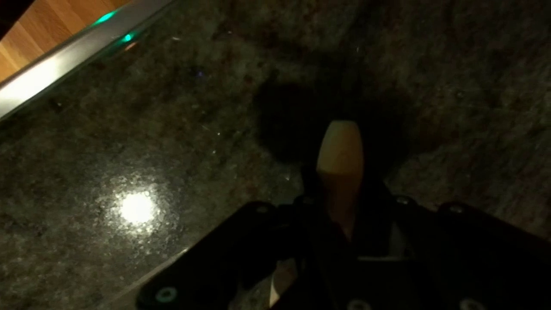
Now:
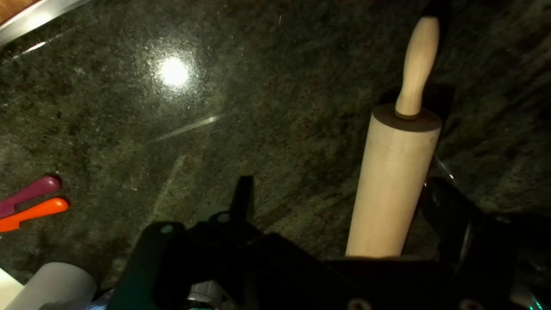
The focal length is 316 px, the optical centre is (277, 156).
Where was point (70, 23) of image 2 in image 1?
out of view
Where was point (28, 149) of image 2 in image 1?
out of view
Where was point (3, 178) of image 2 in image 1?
out of view
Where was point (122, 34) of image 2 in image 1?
[18, 191]
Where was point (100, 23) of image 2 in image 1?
out of view
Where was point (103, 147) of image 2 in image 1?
out of view
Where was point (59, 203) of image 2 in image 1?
out of view
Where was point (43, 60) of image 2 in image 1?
out of view
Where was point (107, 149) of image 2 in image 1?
out of view
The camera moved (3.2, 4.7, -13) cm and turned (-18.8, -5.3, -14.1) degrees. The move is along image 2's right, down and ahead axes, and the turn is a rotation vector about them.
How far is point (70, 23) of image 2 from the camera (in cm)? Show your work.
In image 1: out of view, so can't triangulate
Depth by eye ≈ 29.9 cm
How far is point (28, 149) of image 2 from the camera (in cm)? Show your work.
In image 1: out of view, so can't triangulate
Depth by eye ≈ 38.1 cm
